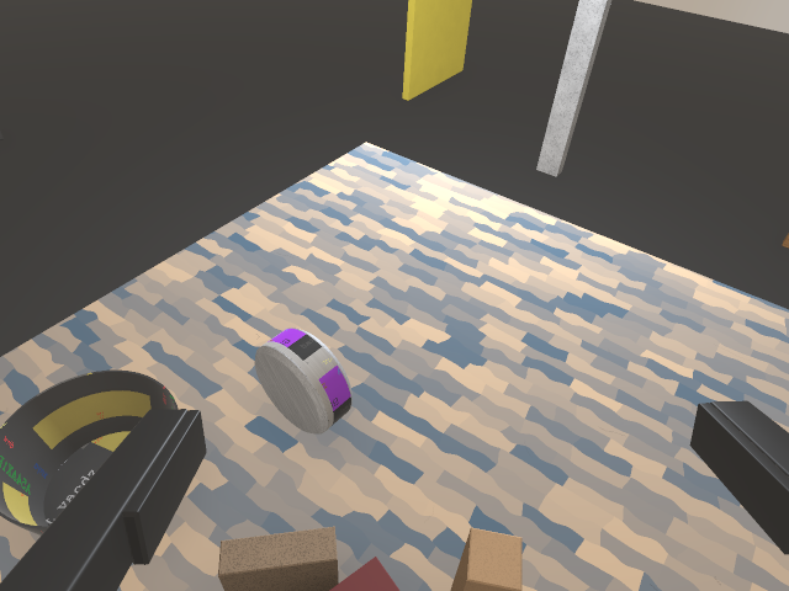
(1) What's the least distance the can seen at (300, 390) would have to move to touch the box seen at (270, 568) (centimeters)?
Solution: 9
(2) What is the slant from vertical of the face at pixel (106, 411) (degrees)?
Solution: 14
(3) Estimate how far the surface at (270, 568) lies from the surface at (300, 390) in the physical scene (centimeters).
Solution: 12
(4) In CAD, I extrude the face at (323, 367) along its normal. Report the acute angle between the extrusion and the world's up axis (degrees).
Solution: 34
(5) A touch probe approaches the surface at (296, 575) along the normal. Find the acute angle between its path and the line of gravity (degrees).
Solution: 90
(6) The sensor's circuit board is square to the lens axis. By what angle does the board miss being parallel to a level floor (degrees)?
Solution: 47
